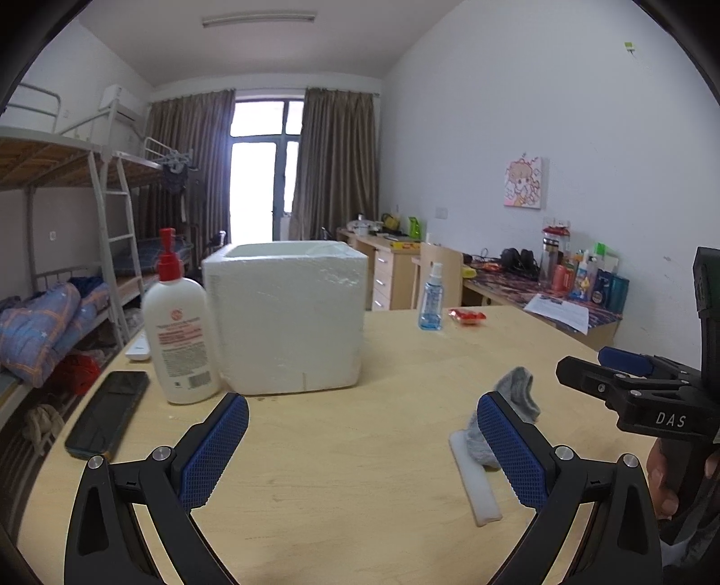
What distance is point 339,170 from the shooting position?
10.909ft

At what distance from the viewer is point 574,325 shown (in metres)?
0.60

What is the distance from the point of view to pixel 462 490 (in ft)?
0.63

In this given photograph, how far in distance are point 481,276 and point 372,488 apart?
106.5 cm

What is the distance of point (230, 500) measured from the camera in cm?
16.9

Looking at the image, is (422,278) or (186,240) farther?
(186,240)

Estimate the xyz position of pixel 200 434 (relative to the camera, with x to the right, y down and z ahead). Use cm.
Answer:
(-5.4, 4.0, 7.5)

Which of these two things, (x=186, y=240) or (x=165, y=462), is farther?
(x=186, y=240)

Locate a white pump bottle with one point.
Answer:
(180,324)

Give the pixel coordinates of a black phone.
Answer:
(108,414)

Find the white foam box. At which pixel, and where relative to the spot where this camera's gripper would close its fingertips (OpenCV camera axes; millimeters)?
(286, 315), offset (-78, -33, 151)

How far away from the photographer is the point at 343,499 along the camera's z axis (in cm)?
18.7

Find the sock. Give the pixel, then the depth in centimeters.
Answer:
(518,394), 28.3 centimeters

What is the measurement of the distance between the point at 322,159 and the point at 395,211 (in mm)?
1234

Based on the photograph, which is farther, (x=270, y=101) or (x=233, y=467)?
(x=270, y=101)

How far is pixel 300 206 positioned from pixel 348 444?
3539 mm

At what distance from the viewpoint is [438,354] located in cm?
43.7

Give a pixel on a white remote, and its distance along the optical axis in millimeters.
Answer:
(137, 349), 331 millimeters

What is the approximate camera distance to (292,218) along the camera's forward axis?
11.195 ft

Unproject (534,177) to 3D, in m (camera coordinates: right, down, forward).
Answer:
(0.937, -0.738, 1.149)

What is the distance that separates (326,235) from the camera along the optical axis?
3.12 meters

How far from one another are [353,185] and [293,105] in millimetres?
1518
